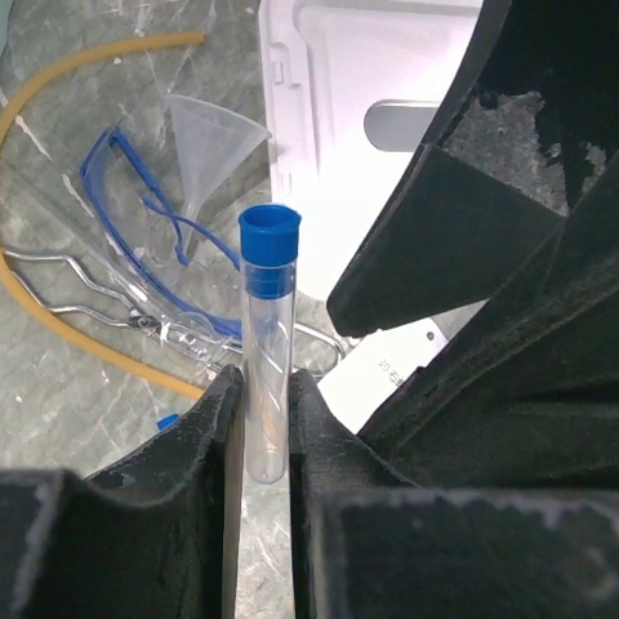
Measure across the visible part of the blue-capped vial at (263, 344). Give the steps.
Real size ≈ 1.2 cm
Opposite edges: (243, 344), (293, 344)
Size in the image = 293 - 243 = 50 px
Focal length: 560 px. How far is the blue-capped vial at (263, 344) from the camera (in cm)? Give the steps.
Distance = focal length * real size / size in the image = 560 * 1.2 / 50 = 13.4 cm
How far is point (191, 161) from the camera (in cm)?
34.2
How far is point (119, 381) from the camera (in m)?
0.319
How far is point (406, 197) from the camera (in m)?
0.129
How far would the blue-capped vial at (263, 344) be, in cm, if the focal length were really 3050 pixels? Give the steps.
Distance = focal length * real size / size in the image = 3050 * 1.2 / 50 = 73.2 cm
